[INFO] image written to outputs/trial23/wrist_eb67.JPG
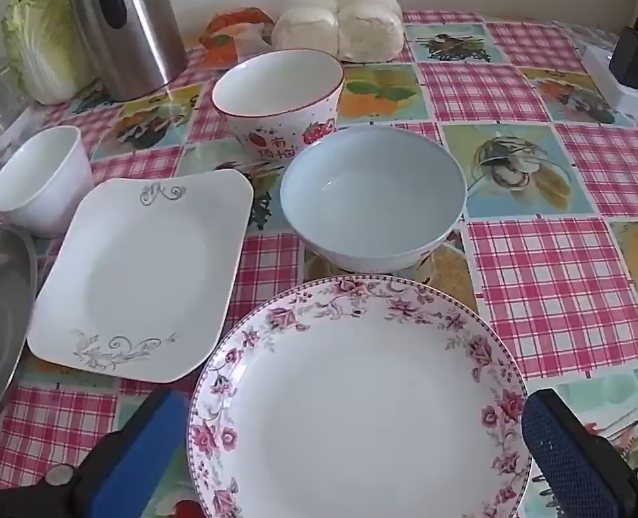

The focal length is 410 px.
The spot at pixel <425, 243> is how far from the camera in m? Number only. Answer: 0.233
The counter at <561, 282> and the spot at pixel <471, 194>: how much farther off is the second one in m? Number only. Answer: 0.054
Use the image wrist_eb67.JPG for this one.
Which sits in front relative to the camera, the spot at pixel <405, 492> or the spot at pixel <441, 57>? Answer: spot at pixel <405, 492>
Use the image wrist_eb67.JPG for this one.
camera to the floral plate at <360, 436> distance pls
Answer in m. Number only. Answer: 0.206
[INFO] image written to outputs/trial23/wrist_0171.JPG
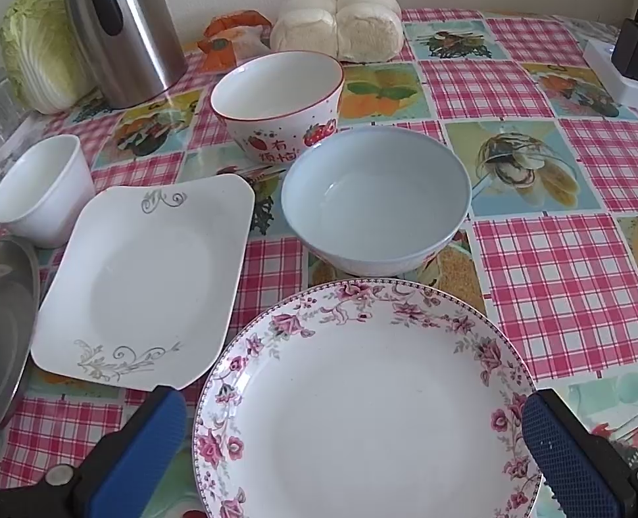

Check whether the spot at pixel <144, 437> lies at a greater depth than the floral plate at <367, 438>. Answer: No
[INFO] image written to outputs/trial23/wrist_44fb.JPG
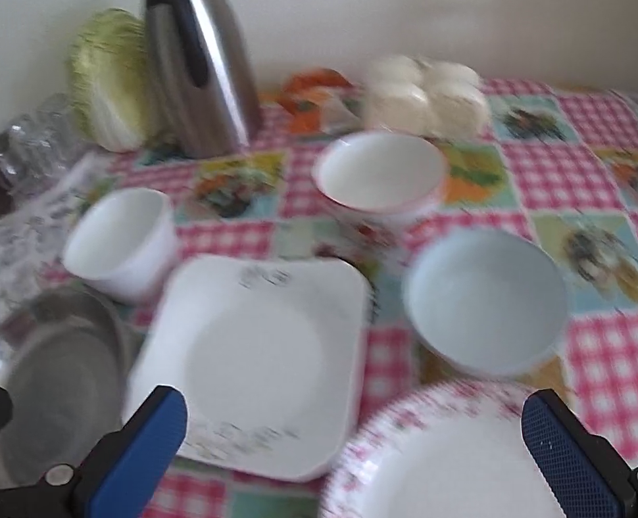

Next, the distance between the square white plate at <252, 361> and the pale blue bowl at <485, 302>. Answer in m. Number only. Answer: 0.179
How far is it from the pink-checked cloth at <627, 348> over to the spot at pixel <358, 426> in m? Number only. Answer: 0.223
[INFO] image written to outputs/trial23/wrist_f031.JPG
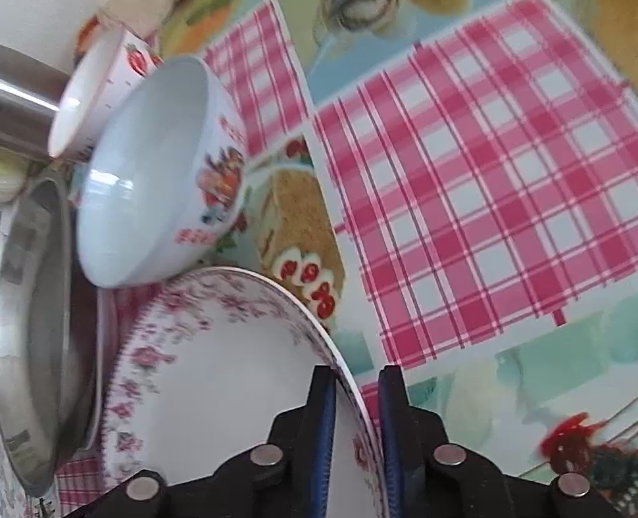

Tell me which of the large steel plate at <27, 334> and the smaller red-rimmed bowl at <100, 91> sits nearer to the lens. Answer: smaller red-rimmed bowl
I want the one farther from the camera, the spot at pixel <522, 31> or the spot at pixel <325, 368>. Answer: spot at pixel <522, 31>
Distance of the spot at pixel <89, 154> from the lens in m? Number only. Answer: 0.247
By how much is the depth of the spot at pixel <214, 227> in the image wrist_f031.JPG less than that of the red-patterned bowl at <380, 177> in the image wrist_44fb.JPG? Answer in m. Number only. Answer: 0.229
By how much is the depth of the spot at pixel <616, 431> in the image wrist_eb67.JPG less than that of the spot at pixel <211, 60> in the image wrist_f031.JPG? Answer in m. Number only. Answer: 0.075
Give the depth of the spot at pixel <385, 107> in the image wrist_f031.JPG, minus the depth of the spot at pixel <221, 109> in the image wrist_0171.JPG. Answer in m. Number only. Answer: -0.158
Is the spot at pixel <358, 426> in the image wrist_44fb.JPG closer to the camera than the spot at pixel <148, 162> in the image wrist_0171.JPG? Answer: Yes
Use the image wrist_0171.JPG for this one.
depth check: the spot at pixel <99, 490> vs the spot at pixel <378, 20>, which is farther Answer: spot at pixel <378, 20>
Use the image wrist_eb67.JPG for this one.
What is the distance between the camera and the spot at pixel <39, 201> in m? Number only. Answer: 0.288
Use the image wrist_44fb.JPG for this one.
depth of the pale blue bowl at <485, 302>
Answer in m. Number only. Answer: 0.275
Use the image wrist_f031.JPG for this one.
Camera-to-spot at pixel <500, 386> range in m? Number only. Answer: 0.116
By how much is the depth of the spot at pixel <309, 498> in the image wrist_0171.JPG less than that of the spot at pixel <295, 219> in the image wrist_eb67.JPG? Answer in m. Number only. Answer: 0.057
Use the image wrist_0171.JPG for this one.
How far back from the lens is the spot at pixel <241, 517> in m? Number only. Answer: 0.175
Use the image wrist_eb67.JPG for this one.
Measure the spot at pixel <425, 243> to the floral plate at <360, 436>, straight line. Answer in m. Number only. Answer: 0.118
